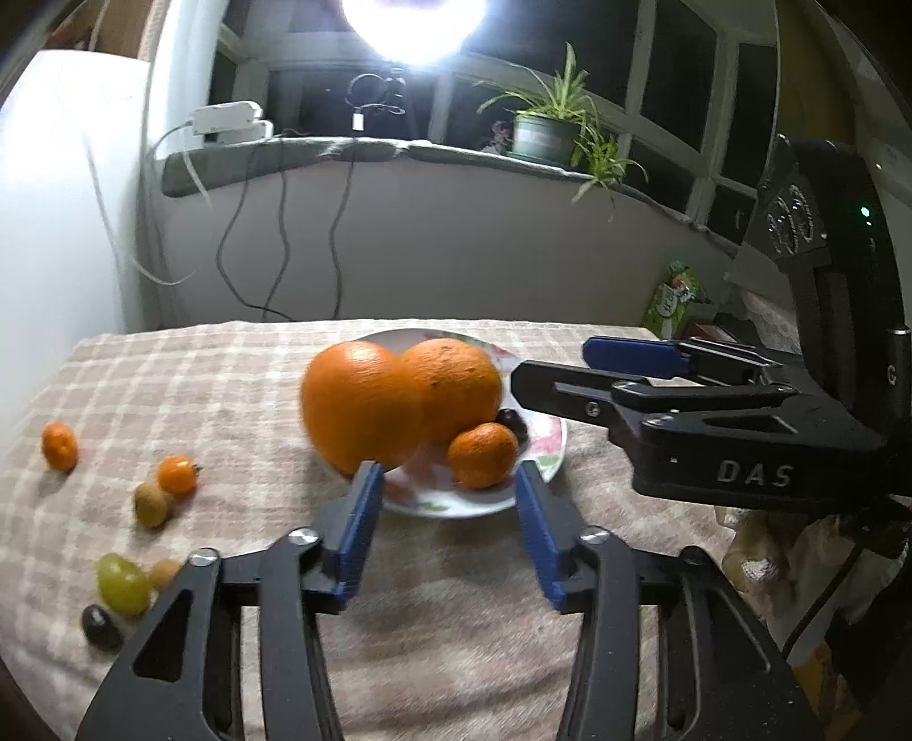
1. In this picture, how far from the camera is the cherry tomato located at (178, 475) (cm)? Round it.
16cm.
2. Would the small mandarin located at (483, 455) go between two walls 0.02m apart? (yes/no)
No.
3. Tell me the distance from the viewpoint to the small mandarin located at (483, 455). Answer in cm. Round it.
18cm.
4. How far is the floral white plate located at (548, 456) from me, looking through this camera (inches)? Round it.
8in.
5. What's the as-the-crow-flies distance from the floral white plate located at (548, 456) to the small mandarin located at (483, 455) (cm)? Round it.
5cm.
